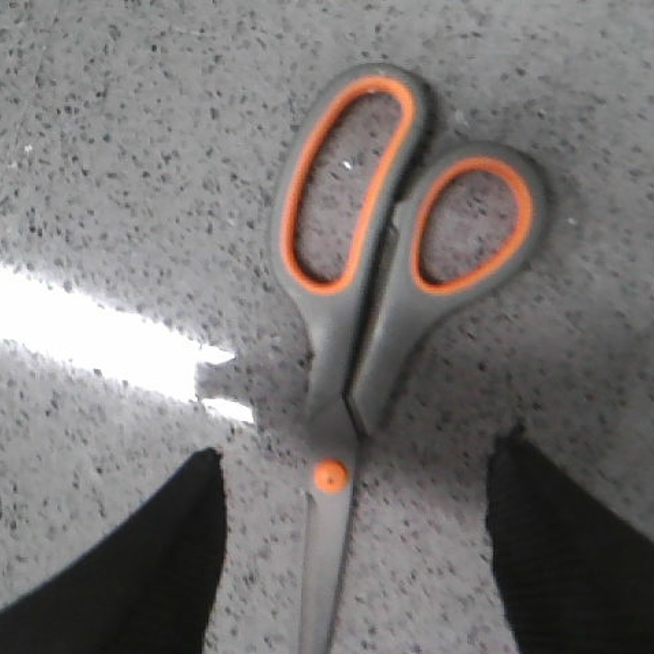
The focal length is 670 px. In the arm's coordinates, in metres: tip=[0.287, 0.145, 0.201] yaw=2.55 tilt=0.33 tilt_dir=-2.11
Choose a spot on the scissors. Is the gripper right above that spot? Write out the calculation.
Scissors: at (367, 316)
Going straight down, the gripper lands at: (367, 411)
Gap right in the picture ≈ 0.000 m
Gap up in the picture ≈ 0.028 m
Picture right, in the arm's axes = (cos(yaw), sin(yaw)) = (cos(2.55), sin(2.55)) = (-0.830, 0.558)
Picture up, in the arm's axes = (-sin(yaw), cos(yaw)) = (-0.558, -0.830)
Move = gap right × picture right + gap up × picture up = 0.000 × (-0.830, 0.558) + 0.028 × (-0.558, -0.830) = (-0.016, -0.023) m
Target = tip + move = (0.287, 0.145) + (-0.016, -0.023) = (0.271, 0.122) m
Length of the move = √((-0.016)² + (-0.023)²) = 0.028 m
Lined up (within 0.02 m)? 0.028 ≥ 0.02, so no
